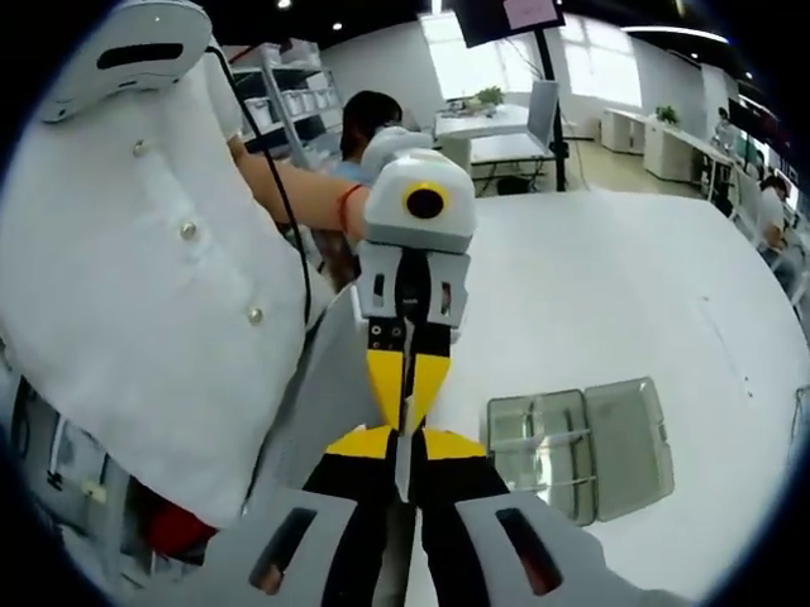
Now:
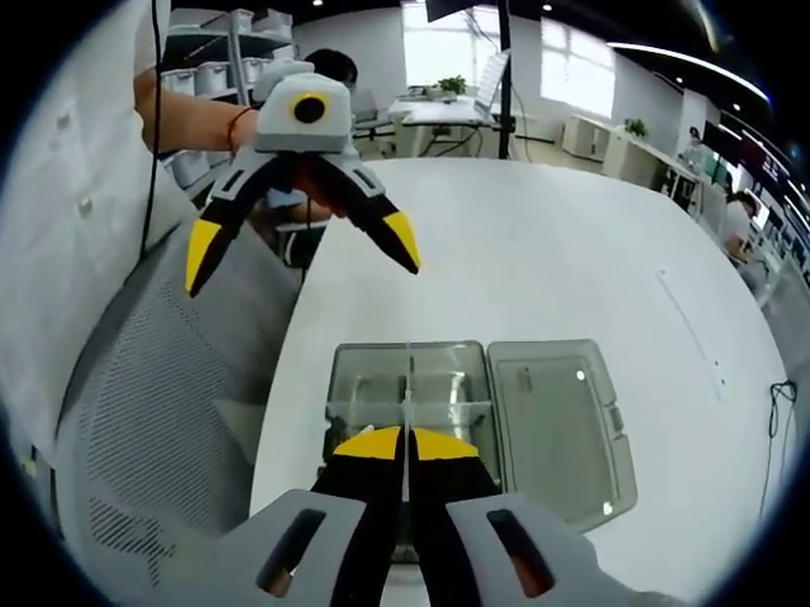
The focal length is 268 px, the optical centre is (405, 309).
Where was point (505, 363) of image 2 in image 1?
[594, 400]
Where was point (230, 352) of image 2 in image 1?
hidden
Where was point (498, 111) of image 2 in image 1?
[552, 141]
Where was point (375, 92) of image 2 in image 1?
[415, 111]
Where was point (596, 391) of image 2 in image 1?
[650, 414]
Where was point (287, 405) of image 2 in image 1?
hidden
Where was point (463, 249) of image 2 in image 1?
[554, 302]
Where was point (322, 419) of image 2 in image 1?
hidden
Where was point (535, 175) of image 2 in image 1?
[592, 205]
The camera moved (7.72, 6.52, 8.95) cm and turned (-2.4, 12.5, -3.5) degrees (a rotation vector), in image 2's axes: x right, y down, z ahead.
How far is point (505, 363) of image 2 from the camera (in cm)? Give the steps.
Match in image 1: (594, 400)
Lens distortion: too large to triangulate
Estimated depth ≈ 20.3 cm
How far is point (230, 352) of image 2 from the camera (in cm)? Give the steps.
Match in image 1: hidden, so can't triangulate
Estimated depth ≈ 22.7 cm
